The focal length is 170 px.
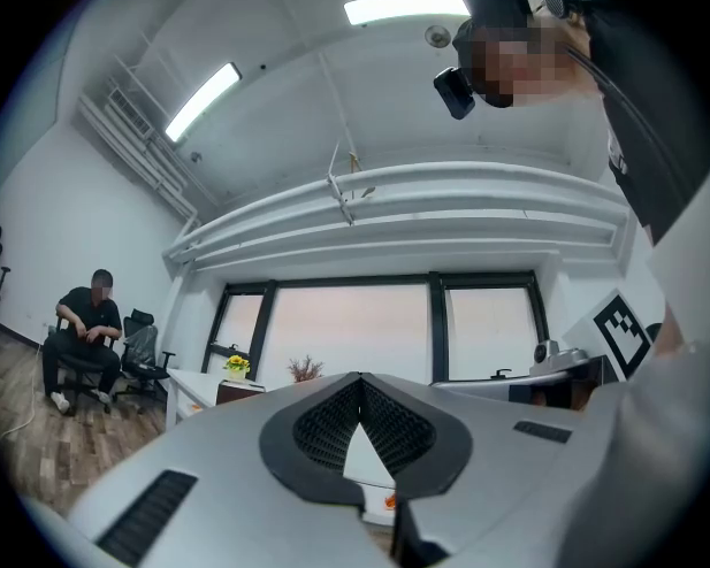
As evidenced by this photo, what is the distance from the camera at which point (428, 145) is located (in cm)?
155.2

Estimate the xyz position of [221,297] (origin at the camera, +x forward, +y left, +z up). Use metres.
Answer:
(2.092, 1.861, -0.178)

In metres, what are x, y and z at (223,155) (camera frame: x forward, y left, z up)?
(1.853, 1.910, 1.872)

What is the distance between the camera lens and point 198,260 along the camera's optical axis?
210.3 centimetres

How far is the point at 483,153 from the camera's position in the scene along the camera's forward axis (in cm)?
138.4

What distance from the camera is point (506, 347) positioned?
0.998 meters

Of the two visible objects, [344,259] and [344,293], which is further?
[344,293]

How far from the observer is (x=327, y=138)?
5.559 ft

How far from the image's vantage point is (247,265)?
1793 mm

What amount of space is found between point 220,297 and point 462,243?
9.409 feet

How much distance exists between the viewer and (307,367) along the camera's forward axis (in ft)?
3.337

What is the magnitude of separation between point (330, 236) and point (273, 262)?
26.25 inches

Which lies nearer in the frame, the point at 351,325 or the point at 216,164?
the point at 351,325

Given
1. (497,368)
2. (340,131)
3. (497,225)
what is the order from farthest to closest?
(340,131) → (497,225) → (497,368)

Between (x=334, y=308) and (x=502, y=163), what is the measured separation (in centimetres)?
168.2

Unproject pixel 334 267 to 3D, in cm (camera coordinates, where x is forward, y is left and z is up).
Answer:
(151.3, 18.2, 14.7)

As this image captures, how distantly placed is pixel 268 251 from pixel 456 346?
1965mm

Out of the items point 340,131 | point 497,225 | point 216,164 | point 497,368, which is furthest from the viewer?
point 216,164

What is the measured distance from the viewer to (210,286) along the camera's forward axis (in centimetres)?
194.8

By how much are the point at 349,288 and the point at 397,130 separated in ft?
5.781

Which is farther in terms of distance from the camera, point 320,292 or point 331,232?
point 320,292

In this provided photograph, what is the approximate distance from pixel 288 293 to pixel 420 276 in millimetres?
1386

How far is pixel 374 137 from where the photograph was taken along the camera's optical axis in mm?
1581
